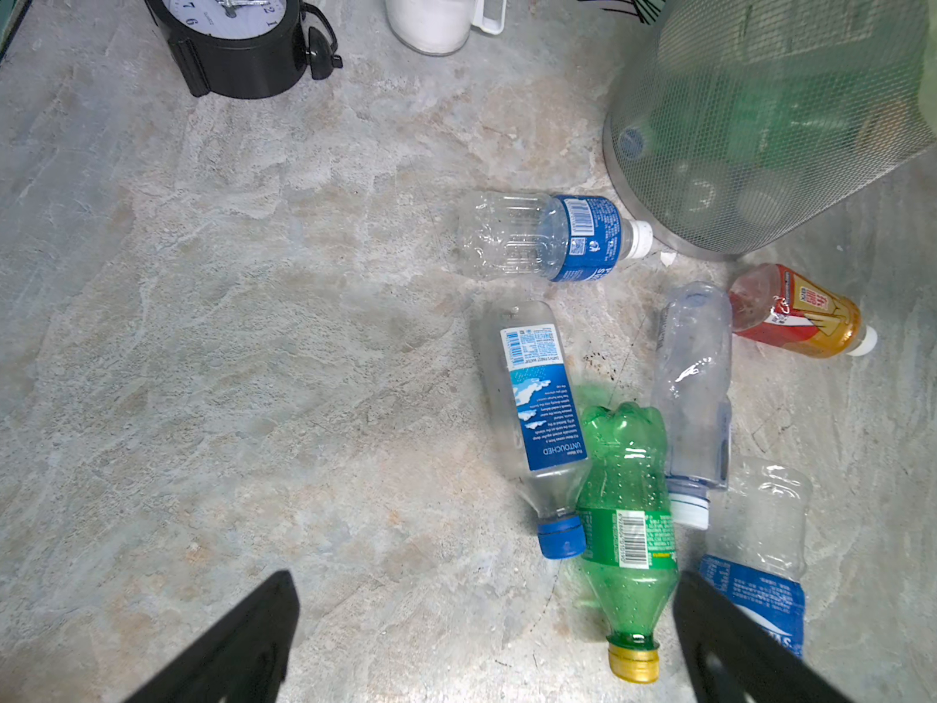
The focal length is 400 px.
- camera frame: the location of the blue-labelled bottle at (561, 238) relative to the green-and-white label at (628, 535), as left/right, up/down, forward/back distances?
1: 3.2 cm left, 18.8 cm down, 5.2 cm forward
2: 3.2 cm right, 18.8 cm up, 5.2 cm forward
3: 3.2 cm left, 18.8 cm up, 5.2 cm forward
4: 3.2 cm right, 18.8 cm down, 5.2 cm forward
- 3
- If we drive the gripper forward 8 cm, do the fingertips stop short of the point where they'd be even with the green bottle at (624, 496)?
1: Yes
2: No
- 1
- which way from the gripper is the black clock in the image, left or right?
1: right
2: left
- 2
